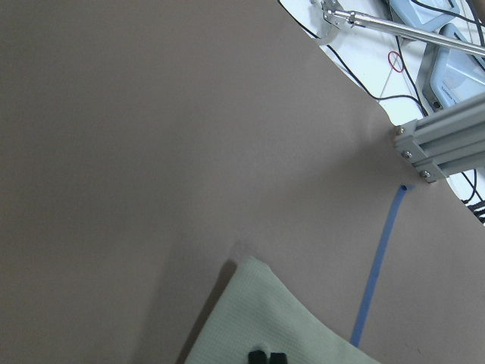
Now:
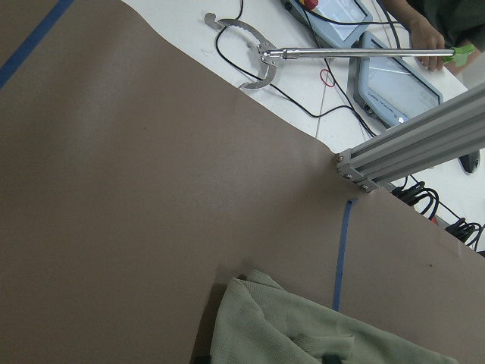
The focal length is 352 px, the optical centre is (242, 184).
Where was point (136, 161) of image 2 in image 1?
[138, 52]
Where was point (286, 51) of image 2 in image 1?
[353, 15]
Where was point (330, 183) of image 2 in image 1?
[382, 158]
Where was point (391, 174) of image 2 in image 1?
[465, 161]
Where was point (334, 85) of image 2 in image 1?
[402, 71]
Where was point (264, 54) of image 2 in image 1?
[328, 11]
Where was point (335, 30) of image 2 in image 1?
[415, 11]
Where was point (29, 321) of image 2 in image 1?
out of view
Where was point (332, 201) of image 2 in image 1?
[381, 179]
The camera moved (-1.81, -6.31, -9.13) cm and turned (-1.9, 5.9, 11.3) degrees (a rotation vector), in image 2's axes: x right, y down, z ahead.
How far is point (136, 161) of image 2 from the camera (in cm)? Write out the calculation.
Same point in image 1: (138, 52)
Lens distortion: small
With the camera's turn undone = (138, 52) rotated by (1.9, -5.9, -11.3) degrees = (69, 61)
Disparity in y = 61 − 161 = -100 px
Pixels from centre = 61 − 184 = -123 px
Depth = (focal length × move down − pixels from centre × move ahead) / disparity = (352 × (-6.31) − (-123) × (-9.13)) / (-100) = (-2221.12 − 1122.99) / (-100) = -3344.11 / (-100) = 33.4 cm
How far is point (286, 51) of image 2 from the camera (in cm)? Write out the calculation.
Same point in image 1: (353, 15)
Lens distortion: small
With the camera's turn undone = (353, 15) rotated by (1.9, -5.9, -11.3) degrees = (280, -11)
Disparity in y = -11 − 51 = -62 px
Pixels from centre = -11 − 184 = -195 px
Depth = (focal length × move down − pixels from centre × move ahead) / disparity = (352 × (-6.31) − (-195) × (-9.13)) / (-62) = (-2221.12 − 1780.35) / (-62) = -4001.47 / (-62) = 64.5 cm
